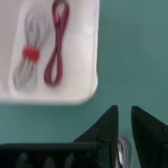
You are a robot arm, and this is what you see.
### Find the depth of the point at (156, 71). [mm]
227 millimeters or so.

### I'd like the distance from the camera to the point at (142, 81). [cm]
Close to 22.6 centimeters.

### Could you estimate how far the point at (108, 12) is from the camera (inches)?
Approximately 9.8 inches.

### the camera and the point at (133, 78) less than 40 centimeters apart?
Yes

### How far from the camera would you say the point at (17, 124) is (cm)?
It's 22.4 centimeters away.

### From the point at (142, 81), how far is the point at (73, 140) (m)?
0.134 meters

